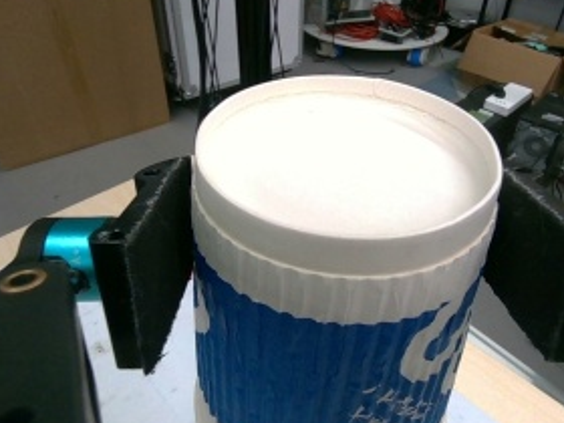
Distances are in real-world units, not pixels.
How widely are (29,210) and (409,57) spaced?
90.16 inches

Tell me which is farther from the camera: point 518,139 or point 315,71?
point 315,71

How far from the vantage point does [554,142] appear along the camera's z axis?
56.42 inches

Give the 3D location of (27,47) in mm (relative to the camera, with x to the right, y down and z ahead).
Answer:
(-929, -600, 1624)

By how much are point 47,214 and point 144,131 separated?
0.63 m

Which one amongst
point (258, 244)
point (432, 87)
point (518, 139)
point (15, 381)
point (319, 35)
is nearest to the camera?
point (15, 381)

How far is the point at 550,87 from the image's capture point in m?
2.08

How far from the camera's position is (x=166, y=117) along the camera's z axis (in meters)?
2.11

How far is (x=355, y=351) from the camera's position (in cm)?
7.5

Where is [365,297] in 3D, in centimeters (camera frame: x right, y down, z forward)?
(1.4, 1.4, 7.0)

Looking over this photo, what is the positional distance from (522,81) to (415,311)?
2463 millimetres

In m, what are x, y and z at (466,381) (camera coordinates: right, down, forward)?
(0.183, 0.168, 0.425)

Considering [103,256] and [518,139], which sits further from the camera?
[518,139]

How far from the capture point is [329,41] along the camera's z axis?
8.815 feet

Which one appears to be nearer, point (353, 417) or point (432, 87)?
point (353, 417)

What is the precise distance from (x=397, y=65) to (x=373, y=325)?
289.8 centimetres

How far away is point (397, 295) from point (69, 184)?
1896 mm

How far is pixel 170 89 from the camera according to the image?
2.14 meters

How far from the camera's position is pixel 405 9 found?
9.465 feet

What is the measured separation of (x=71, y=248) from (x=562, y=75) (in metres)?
2.49

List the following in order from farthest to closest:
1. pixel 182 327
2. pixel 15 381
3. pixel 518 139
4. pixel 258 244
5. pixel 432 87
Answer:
pixel 432 87, pixel 518 139, pixel 182 327, pixel 258 244, pixel 15 381

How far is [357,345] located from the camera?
2.93 inches

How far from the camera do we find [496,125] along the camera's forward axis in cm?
142.8
